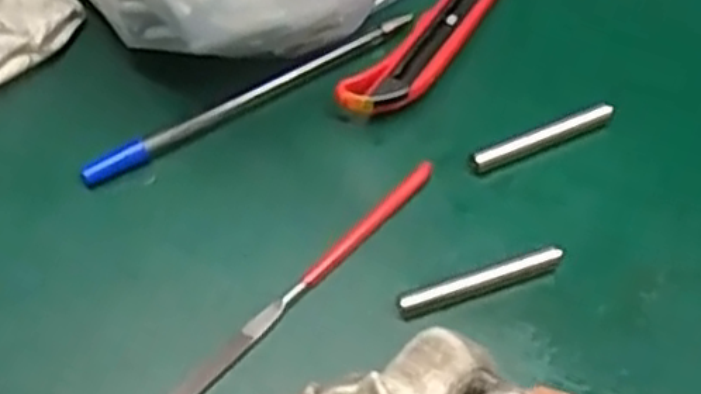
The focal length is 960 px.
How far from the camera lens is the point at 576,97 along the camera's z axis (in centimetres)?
37.7

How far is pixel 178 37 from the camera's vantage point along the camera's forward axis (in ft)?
1.163

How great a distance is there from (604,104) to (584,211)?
45mm

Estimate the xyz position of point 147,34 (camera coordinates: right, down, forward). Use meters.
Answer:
(-0.076, -0.061, 0.361)

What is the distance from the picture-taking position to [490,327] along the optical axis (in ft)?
1.043

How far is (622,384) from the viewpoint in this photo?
1.015 feet

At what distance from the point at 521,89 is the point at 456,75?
2.6cm

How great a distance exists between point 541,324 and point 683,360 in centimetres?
4.7

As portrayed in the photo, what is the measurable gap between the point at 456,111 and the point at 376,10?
0.184ft

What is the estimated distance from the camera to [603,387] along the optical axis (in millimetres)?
309

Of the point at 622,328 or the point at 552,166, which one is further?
the point at 552,166

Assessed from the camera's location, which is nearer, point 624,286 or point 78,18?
point 624,286

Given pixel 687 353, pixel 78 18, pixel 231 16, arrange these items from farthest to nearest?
pixel 78 18, pixel 231 16, pixel 687 353

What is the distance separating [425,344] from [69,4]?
215 mm

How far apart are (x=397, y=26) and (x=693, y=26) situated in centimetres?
13.0

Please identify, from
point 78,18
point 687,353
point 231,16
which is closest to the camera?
point 687,353

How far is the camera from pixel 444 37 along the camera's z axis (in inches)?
14.88

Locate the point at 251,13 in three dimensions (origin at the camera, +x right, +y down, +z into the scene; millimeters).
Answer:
(-36, -66, 346)

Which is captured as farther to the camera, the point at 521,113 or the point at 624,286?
the point at 521,113

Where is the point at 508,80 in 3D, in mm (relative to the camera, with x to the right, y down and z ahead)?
(63, -46, 382)

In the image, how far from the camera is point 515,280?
0.327 metres

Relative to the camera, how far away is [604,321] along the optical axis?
322 mm

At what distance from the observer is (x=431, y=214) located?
343 millimetres
